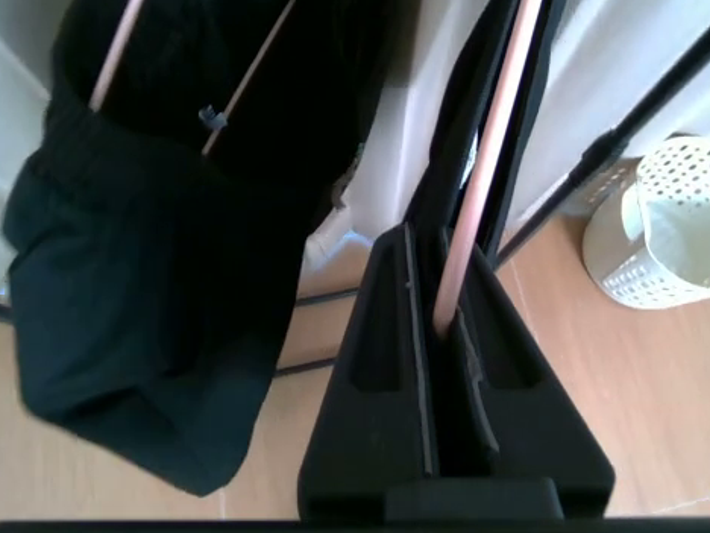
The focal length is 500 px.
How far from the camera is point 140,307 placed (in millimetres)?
278

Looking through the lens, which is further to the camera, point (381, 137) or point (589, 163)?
point (381, 137)

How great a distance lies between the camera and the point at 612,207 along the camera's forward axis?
116.1 centimetres

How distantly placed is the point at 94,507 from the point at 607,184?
1464 mm

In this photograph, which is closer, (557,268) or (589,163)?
(589,163)

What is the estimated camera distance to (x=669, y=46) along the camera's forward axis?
26.62 inches

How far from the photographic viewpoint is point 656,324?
4.251ft

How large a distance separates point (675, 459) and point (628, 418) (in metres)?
0.15

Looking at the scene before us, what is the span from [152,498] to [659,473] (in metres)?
1.23

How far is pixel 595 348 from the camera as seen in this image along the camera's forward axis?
1.27m

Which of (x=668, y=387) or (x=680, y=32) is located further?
(x=668, y=387)

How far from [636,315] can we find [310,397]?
90.9 cm

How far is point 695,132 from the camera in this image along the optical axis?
3.324 ft

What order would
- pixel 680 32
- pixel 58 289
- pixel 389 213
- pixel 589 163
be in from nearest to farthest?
pixel 58 289 < pixel 589 163 < pixel 680 32 < pixel 389 213

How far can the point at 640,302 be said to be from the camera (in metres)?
1.23

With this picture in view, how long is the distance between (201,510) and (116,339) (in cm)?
107.9

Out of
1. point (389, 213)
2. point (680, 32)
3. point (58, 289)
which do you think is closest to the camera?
point (58, 289)

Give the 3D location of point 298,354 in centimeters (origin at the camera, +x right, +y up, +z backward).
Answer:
(-14.3, -22.6, -128.3)

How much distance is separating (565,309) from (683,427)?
1.367ft

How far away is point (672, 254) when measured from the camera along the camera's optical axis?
1306 millimetres

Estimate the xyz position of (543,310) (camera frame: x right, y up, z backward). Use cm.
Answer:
(51.8, -12.0, -131.3)

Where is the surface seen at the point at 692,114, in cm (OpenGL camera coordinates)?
(67.1, 30.2, -92.7)

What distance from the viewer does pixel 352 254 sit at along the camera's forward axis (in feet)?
4.46
